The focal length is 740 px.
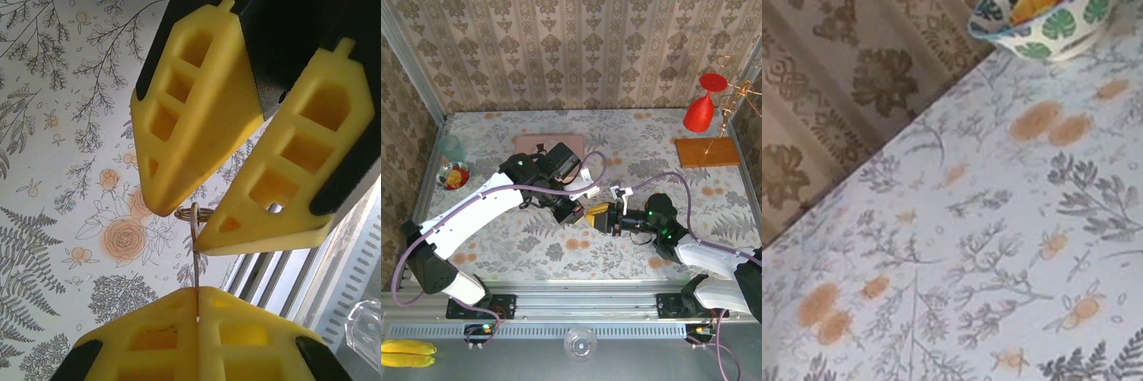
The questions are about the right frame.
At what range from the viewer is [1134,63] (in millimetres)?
526

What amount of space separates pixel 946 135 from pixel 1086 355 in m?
0.285

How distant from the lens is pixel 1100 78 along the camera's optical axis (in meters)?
0.537

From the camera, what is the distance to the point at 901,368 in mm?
425

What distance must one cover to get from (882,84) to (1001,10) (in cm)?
16.3

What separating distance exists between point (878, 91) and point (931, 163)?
174mm

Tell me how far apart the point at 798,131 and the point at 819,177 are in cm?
5.2

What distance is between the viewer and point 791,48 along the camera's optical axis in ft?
2.260

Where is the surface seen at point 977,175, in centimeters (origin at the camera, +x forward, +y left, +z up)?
(53.5, -1.5, 1.0)

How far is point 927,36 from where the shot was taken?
2.410ft

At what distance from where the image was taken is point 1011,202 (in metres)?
0.487

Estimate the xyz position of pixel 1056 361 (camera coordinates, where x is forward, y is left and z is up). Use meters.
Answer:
(0.367, -0.048, -0.082)

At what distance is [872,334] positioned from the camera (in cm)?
46.4

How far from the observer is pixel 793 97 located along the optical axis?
2.308ft

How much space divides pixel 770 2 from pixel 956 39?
186 millimetres

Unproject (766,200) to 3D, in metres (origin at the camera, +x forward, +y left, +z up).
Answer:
(0.724, 0.186, -0.009)

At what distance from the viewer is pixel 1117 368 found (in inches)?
13.55
